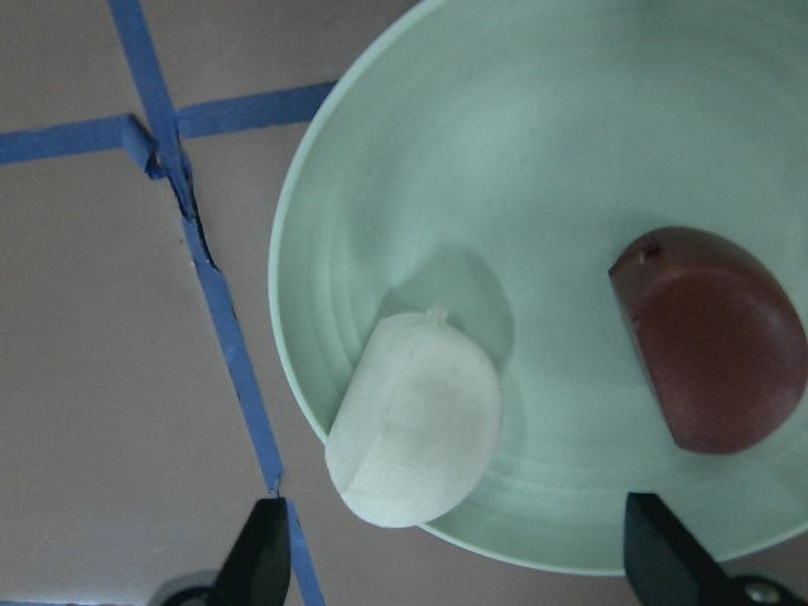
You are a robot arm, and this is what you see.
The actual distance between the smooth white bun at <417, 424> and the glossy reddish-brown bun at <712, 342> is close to 0.080m.
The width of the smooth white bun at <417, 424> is 0.051m.
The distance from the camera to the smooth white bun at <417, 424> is 0.166m.
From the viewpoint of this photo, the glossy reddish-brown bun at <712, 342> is 0.147m away.
